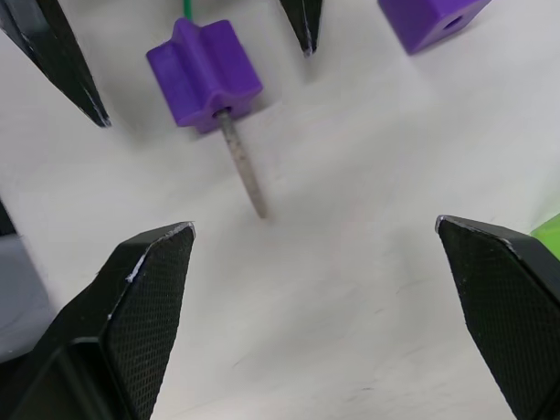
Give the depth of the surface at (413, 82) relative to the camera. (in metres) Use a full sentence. Measured from the camera, the surface at (413, 82) is 0.149 m away.
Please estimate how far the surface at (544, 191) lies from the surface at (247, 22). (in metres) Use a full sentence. The actual distance between the surface at (544, 191) and the surface at (247, 22) is close to 0.143 m.
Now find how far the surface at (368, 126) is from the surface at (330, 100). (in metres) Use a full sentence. The Euclidean distance from the surface at (330, 100) to the surface at (368, 126) measures 0.019 m.
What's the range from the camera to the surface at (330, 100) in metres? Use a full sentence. In this image, the depth of the surface at (330, 100) is roughly 0.146 m.
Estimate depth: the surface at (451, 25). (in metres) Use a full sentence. From the viewpoint of this photo, the surface at (451, 25) is 0.138 m away.
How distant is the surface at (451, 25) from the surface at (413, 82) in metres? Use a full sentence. The real-world distance between the surface at (413, 82) and the surface at (451, 25) is approximately 0.025 m.
